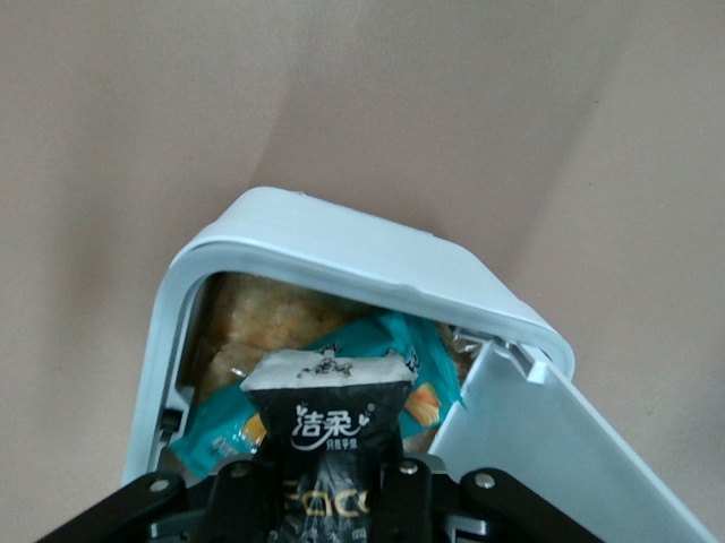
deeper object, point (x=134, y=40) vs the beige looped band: beige looped band not visible
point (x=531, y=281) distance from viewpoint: 28.1 cm
